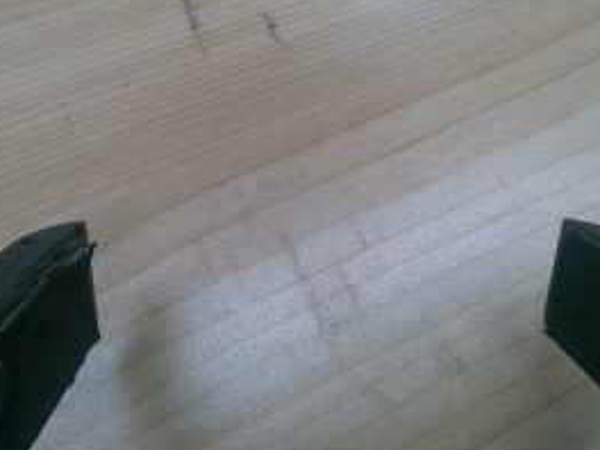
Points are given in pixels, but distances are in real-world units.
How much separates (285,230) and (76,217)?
0.053m

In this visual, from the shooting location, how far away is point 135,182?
0.124m

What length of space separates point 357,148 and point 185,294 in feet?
0.183

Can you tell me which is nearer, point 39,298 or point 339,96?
point 39,298

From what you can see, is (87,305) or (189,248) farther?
(189,248)

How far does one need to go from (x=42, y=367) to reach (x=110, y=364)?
1.46 inches

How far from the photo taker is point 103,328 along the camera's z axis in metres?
0.110

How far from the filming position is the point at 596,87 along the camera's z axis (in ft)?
0.433

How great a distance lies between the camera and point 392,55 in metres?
0.138

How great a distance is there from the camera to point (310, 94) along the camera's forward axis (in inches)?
5.23

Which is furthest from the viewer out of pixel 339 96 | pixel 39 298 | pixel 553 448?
pixel 339 96

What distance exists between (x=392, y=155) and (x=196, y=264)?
0.055 meters

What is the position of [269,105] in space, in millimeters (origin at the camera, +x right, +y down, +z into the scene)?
(-8, -32, 132)

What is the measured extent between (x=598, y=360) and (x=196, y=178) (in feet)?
0.299

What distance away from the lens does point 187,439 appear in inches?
3.96

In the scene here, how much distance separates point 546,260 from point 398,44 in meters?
0.069

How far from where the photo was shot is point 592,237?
0.080 meters

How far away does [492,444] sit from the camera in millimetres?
99

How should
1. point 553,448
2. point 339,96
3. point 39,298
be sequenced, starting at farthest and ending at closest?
point 339,96 > point 553,448 > point 39,298

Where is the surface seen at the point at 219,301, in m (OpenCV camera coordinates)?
(-0.018, 0.017, 0.112)

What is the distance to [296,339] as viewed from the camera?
4.24 inches

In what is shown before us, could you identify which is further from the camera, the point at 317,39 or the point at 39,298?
the point at 317,39

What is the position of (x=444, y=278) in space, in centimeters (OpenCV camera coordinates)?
(3.2, 1.2, 11.3)
